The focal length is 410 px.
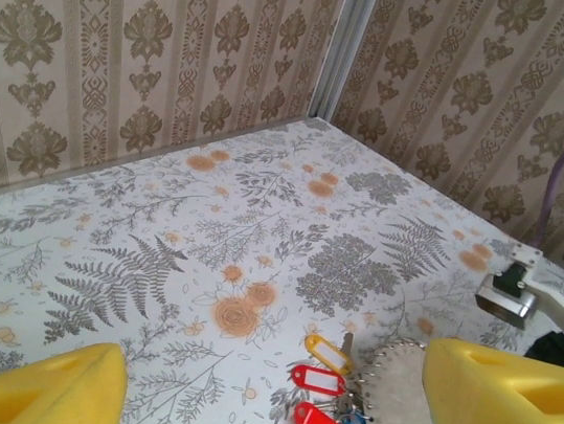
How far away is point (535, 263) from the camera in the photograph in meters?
0.336

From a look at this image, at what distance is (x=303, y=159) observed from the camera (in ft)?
2.239

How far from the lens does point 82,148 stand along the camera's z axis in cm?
51.9

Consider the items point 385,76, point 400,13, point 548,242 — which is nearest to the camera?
point 548,242

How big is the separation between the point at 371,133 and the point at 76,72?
56.8 cm

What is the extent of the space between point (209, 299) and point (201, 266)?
0.045 m

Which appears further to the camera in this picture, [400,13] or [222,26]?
[400,13]

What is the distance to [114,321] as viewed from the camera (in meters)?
0.354

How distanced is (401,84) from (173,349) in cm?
63.4

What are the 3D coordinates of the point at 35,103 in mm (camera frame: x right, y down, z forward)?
(-276, -122, 441)

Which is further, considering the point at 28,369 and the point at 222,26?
the point at 222,26

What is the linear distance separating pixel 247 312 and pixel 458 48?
0.570 meters

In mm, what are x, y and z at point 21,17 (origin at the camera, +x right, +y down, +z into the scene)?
(-256, -191, 386)

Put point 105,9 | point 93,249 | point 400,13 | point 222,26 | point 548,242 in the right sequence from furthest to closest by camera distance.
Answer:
point 400,13 → point 548,242 → point 222,26 → point 105,9 → point 93,249

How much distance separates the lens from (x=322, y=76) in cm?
83.5

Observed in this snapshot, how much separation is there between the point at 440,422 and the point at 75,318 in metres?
0.337

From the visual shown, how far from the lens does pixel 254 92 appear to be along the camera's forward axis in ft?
2.341

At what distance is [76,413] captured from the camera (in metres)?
0.072

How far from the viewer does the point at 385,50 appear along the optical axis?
766 mm

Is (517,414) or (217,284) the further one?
(217,284)

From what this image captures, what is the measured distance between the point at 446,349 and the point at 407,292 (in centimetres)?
43.0

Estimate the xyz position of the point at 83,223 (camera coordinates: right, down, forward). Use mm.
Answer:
(-216, 13, 433)

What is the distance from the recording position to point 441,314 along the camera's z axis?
0.478 metres
